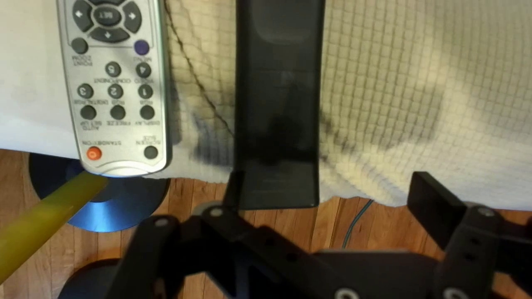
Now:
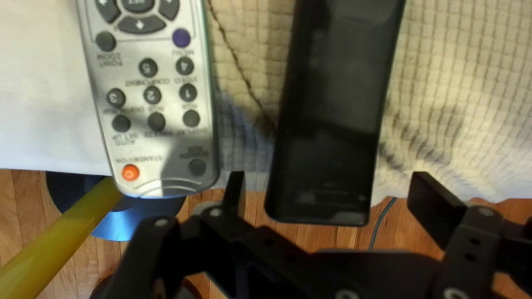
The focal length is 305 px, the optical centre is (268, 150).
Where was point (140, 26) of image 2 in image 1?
[108, 36]
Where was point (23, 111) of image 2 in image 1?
[8, 97]
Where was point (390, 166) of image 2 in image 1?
[328, 166]
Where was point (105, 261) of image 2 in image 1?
[82, 251]
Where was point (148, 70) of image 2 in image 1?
[112, 71]
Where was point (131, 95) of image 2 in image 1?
[98, 90]
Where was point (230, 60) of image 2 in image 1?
[186, 67]
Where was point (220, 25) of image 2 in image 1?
[178, 39]
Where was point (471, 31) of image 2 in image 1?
[390, 58]
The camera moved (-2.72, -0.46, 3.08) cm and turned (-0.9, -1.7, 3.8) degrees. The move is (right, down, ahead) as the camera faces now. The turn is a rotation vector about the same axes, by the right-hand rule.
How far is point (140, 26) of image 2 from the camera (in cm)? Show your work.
Same point in image 1: (108, 36)
Lens distortion: small
Without the rotation = (108, 36) rotated by (0.9, 1.7, -3.8) degrees = (111, 43)
Disparity in x = 111 − 140 = -29 px
Pixels from centre = 111 − 268 = -157 px
Depth = (focal length × move right − pixels from centre × move ahead) ÷ disparity = (305 × (-2.72) − (-157) × 3.08) ÷ (-29) = (-829.6 − (-483.56)) ÷ (-29) = -346.04 ÷ (-29) = 11.9 cm
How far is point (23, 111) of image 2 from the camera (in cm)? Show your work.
Same point in image 1: (8, 97)
Lens distortion: small
Without the rotation = (8, 97) rotated by (0.9, 1.7, -3.8) degrees = (20, 110)
Disparity in x = 20 − 23 = -3 px, too small to triangulate
Depth by eye ≈ 15.4 cm
